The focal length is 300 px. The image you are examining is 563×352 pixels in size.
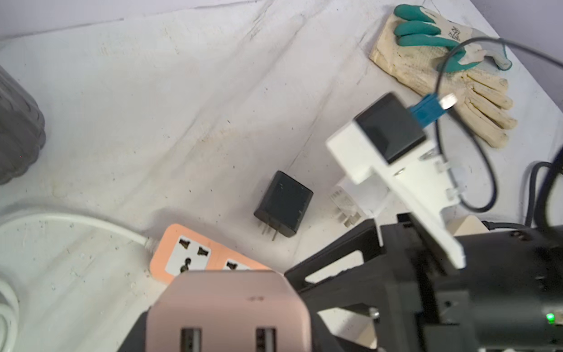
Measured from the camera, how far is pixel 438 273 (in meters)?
0.179

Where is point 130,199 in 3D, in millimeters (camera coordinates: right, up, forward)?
(-159, -23, 302)

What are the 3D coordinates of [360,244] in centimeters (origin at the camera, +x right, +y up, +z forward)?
(5.3, -4.4, 23.0)

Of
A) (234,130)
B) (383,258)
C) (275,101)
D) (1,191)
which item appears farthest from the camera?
(275,101)

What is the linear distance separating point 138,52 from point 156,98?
7.0 centimetres

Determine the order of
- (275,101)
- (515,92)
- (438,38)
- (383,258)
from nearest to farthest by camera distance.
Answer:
1. (383,258)
2. (275,101)
3. (438,38)
4. (515,92)

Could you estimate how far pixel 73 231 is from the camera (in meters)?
0.274

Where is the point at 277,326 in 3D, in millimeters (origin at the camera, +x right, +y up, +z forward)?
(-2, -34, 76)

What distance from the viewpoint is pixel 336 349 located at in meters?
0.081

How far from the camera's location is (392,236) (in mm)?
215

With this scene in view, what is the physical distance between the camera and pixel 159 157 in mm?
327

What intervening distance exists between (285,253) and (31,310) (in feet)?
0.794

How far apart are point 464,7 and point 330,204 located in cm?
51.9

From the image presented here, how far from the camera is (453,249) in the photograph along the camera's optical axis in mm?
177

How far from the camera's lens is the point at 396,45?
1.712ft

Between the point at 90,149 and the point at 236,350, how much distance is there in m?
0.309

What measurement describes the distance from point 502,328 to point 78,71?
42.6 centimetres

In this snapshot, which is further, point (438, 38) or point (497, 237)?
point (438, 38)

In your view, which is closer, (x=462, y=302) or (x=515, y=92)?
(x=462, y=302)

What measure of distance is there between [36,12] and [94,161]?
0.181 metres

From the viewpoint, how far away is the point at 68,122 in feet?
0.998

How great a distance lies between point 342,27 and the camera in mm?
504

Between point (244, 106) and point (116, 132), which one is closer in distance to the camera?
point (116, 132)
